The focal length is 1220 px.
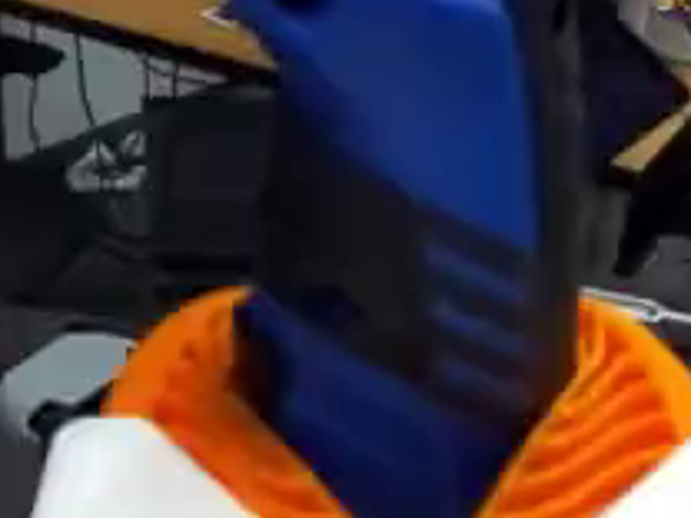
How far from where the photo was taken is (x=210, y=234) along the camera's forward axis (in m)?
0.917

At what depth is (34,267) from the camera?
1597 millimetres

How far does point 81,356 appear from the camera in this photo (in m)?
0.419

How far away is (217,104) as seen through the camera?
1.128 m

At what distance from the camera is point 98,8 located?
1616mm

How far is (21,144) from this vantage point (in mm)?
2635
